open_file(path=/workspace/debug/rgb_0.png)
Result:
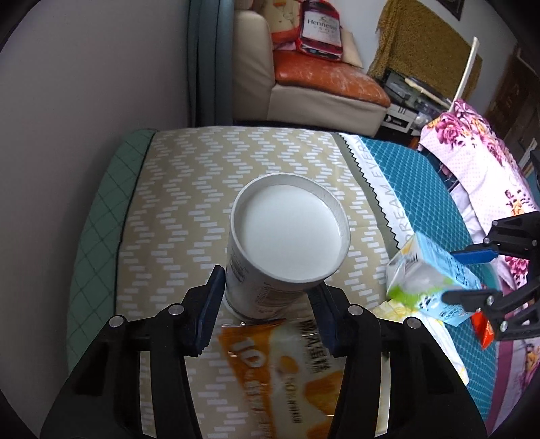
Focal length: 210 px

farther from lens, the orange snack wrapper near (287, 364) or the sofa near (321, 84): the sofa
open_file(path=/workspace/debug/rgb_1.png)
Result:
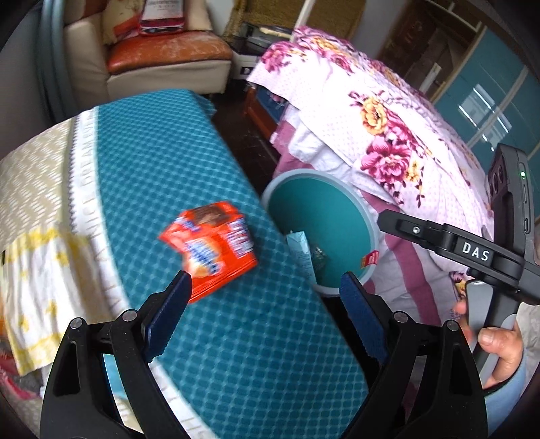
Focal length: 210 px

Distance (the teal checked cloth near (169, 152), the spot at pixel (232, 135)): 895mm
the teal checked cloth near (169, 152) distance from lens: 249mm
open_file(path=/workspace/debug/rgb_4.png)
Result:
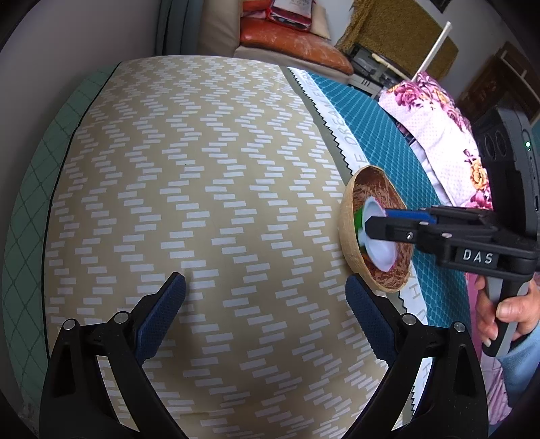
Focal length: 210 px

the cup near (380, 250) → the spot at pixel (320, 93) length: 271mm
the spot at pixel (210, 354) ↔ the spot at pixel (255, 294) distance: 49mm
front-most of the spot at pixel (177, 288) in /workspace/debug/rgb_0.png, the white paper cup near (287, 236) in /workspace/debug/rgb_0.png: the white paper cup near (287, 236) in /workspace/debug/rgb_0.png
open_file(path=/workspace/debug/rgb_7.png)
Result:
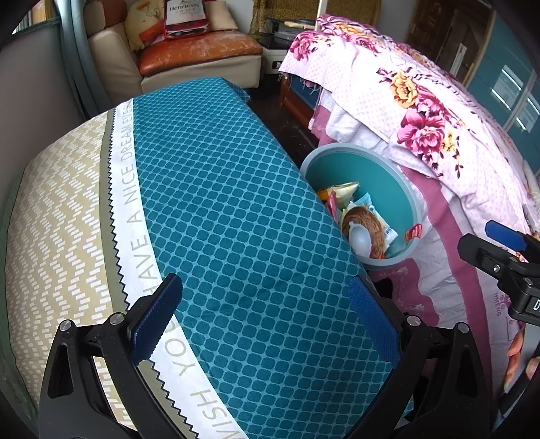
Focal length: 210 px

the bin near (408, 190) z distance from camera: 318mm
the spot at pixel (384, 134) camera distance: 395mm
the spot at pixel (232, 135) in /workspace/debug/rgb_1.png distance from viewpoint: 1062mm
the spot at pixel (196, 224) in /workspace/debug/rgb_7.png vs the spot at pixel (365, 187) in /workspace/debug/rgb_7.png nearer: the spot at pixel (196, 224) in /workspace/debug/rgb_7.png
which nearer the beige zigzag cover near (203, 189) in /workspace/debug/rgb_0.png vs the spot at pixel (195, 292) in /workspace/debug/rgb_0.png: the spot at pixel (195, 292) in /workspace/debug/rgb_0.png
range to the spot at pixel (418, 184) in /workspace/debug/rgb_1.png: 325mm
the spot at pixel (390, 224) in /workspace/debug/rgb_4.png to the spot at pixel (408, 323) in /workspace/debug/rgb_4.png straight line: 78mm
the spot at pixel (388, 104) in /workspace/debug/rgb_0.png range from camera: 813mm
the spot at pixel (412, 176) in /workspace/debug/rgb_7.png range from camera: 362mm
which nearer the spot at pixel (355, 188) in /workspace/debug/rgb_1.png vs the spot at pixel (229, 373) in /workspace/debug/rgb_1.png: the spot at pixel (229, 373) in /workspace/debug/rgb_1.png
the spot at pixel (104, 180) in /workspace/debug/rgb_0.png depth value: 208mm
